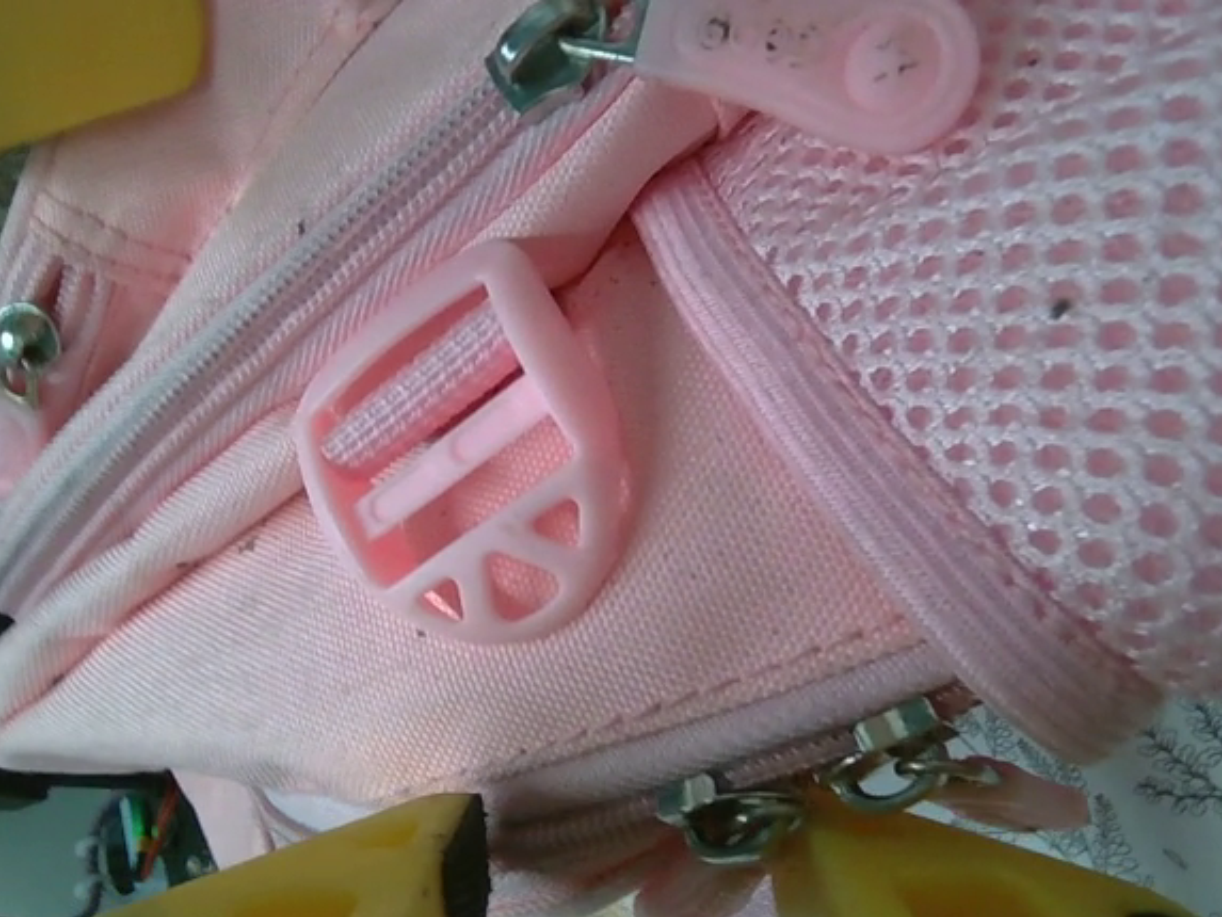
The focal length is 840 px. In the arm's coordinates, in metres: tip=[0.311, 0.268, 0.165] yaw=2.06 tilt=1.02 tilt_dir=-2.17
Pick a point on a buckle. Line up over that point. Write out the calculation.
Buckle: at (470, 436)
Spot straight below the gripper: (626, 828)
Error right in the image ≈ 0.006 m (measured parallel to the ground, though from here the point appears left of the landing spot)
Error up in the image ≈ 0.035 m
Image right, in the arm's axes = (cos(yaw), sin(yaw)) = (cos(2.06), sin(2.06)) = (-0.470, 0.883)
Image up, in the arm's axes = (-sin(yaw), cos(yaw)) = (-0.883, -0.470)
Move = error right · image right + error up · image up = 0.006 · (-0.470, 0.883) + 0.035 · (-0.883, -0.470) = (-0.034, -0.011) m
Goal = tip + move = (0.311, 0.268) + (-0.034, -0.011) = (0.277, 0.257) m
Distance to move = √((-0.034)² + (-0.011)²) = 0.036 m
Lined up already (within 0.02 m)? 0.036 ≥ 0.02, so no
